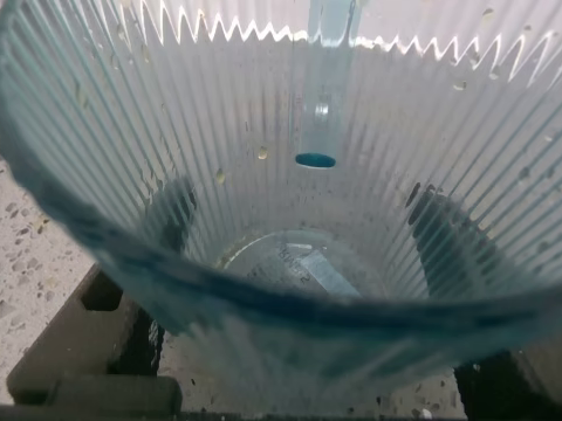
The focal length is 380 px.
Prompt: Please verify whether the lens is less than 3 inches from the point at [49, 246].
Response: No

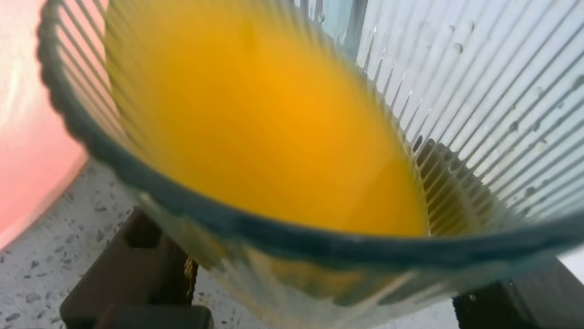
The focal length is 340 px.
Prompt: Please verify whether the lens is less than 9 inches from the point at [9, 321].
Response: Yes

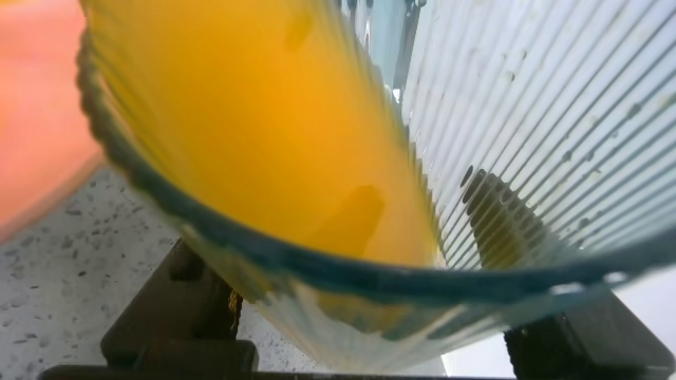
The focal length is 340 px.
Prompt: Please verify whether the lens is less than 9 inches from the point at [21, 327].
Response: Yes

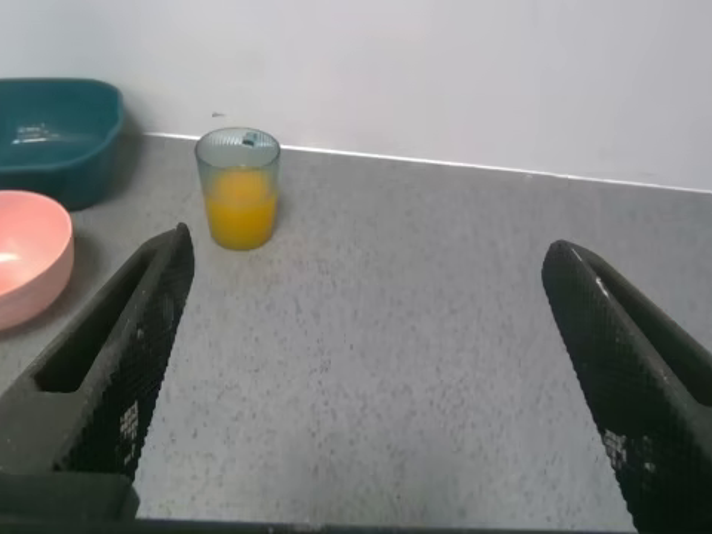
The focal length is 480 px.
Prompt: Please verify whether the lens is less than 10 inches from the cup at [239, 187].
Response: No

